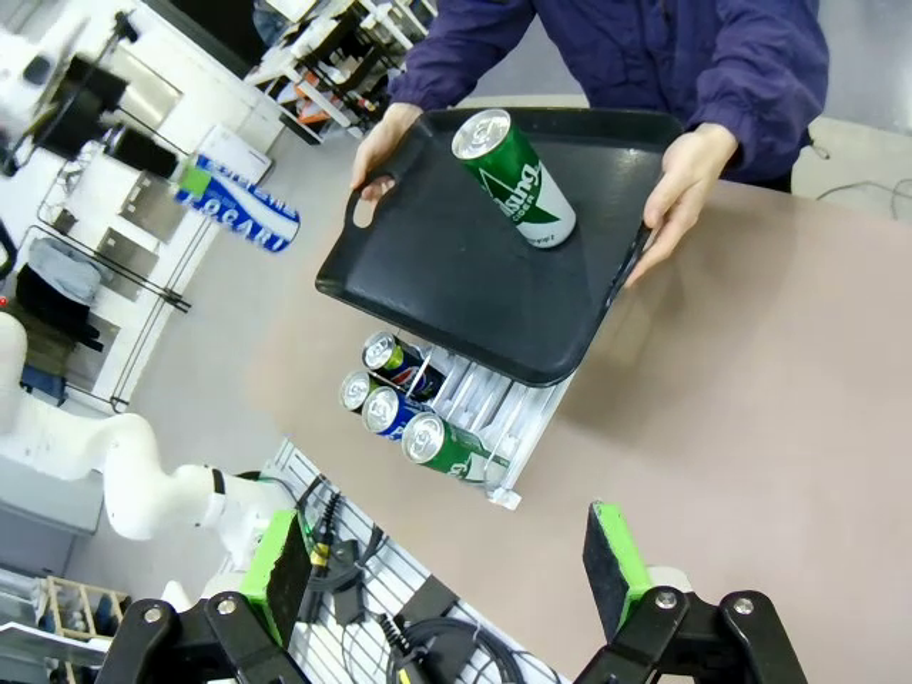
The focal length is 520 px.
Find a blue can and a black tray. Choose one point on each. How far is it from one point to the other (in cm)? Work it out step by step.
Blue can: pixel (388, 412), depth ~ 54.0 cm
Black tray: pixel (442, 264), depth ~ 56.7 cm
Difference across the image ~ 17.0 cm
Depth difference = 56.7 - 54.0 = 2.7 cm
Total distance = sqrt(difference across the image**2 + depth difference**2) = sqrt(17.0**2 + 2.7**2) = 17.2 cm
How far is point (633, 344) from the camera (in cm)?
56.4
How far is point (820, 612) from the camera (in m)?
0.342
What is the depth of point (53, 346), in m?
3.349
